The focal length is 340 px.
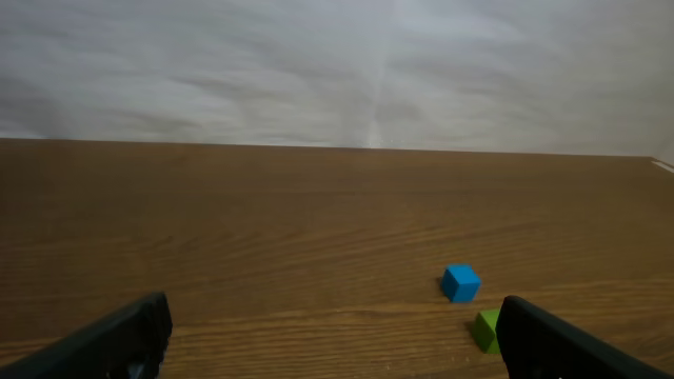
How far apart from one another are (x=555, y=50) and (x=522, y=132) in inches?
6.79

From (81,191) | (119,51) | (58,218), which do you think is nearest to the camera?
(58,218)

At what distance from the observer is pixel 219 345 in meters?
0.274

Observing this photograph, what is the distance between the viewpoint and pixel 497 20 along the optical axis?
609 millimetres

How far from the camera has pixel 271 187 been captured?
1.650 feet

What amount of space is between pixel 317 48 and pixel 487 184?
0.381m

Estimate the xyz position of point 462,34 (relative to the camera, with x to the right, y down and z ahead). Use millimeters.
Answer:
(240, -281, 610)

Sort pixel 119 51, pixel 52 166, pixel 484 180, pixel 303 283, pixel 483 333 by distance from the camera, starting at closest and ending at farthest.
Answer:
pixel 483 333, pixel 303 283, pixel 52 166, pixel 119 51, pixel 484 180

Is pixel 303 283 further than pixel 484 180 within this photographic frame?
No

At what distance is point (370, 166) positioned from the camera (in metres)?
0.612

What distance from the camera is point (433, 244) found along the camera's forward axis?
432 millimetres

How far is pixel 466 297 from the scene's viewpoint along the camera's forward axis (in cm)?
34.8

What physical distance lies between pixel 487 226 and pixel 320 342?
1.038ft

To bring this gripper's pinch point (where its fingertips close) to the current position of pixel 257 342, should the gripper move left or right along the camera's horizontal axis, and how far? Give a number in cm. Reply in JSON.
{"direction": "left", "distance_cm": 6.0}

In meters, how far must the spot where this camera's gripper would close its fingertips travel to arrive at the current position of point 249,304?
0.240

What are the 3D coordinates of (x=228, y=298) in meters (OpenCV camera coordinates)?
(-0.095, 0.101, 0.317)

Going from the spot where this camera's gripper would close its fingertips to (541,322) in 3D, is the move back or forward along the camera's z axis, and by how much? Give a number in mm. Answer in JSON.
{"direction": "back", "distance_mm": 20}

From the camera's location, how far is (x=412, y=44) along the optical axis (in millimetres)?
600

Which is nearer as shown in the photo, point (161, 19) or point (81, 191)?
point (81, 191)

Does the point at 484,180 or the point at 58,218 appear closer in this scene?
the point at 58,218

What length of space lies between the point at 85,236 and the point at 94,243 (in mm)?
18

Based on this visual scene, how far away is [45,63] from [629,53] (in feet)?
3.499

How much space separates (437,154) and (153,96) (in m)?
0.544

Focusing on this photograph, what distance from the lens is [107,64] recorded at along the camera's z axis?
515 millimetres

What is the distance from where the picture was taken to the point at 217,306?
30.7cm

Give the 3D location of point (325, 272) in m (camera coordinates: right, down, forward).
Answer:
(-0.004, 0.087, 0.364)

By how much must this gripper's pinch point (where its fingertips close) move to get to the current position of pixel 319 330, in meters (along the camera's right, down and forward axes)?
(-0.009, 0.087, 0.203)
